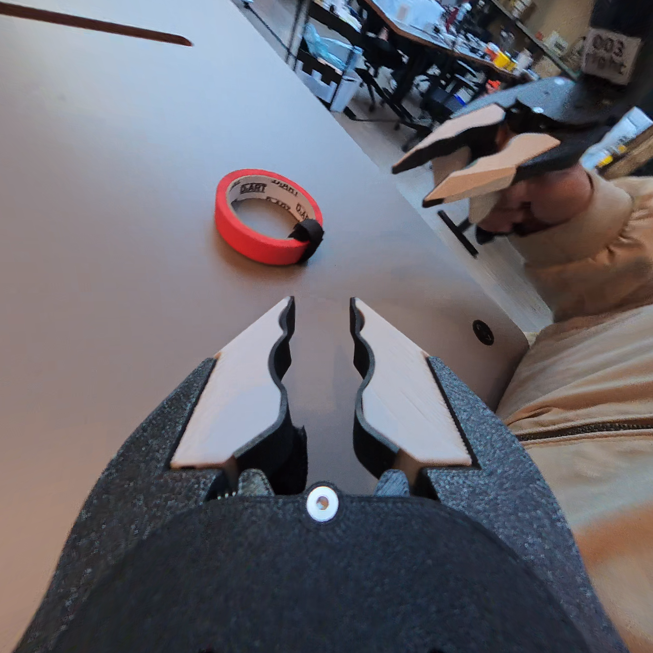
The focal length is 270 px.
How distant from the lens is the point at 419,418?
0.073 meters

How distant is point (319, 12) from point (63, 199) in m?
2.670

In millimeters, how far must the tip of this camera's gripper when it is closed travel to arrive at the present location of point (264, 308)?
95

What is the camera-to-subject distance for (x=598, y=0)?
181 mm

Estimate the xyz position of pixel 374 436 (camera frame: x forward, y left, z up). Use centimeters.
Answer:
(6.9, -1.2, -2.8)

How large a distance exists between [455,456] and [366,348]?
1.79 inches

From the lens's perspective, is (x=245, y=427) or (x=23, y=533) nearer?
(x=245, y=427)

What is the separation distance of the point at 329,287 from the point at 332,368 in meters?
0.084

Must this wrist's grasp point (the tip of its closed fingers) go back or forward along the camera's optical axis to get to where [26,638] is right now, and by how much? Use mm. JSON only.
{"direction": "back", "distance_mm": 112}

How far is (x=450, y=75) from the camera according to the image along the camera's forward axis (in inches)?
122.15

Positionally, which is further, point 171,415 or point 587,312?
point 587,312

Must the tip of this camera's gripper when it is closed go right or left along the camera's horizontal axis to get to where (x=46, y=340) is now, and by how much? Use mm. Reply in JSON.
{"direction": "left", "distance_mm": 164}

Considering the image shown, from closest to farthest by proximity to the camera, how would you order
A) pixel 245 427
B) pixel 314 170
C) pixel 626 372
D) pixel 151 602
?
pixel 151 602 → pixel 245 427 → pixel 626 372 → pixel 314 170

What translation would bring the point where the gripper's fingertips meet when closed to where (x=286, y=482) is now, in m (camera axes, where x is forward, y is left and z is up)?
(0.026, 0.026, -0.116)

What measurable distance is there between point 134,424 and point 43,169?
20.6cm

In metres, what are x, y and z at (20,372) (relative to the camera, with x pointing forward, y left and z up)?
(0.150, 0.167, -0.025)

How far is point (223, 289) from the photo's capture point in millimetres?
223

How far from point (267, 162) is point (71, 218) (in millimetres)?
201

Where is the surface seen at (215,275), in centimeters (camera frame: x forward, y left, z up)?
(22.5, 9.2, 4.2)

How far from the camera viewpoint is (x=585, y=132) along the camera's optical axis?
0.202 m

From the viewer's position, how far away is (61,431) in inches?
5.76

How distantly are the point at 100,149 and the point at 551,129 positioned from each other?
0.367 meters

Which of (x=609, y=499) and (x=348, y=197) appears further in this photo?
(x=348, y=197)

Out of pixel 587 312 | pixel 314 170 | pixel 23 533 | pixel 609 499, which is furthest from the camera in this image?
pixel 314 170

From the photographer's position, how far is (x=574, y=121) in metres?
0.200

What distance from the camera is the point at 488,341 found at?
340 millimetres

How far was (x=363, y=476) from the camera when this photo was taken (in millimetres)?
202
